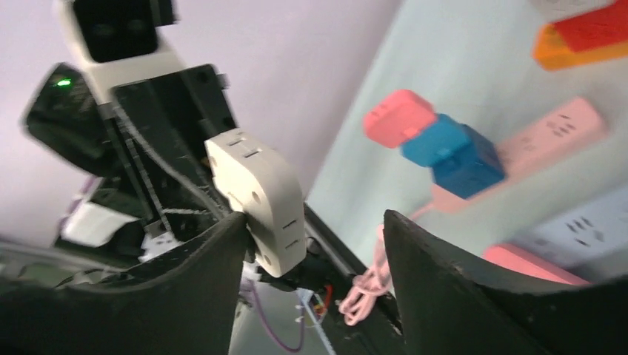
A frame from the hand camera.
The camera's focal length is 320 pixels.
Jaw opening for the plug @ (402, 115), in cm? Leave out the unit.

6.5

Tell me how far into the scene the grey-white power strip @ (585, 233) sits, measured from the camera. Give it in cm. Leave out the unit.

28.2

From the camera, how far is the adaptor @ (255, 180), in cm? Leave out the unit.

12.3

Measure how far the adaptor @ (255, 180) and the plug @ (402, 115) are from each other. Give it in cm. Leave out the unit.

23.1

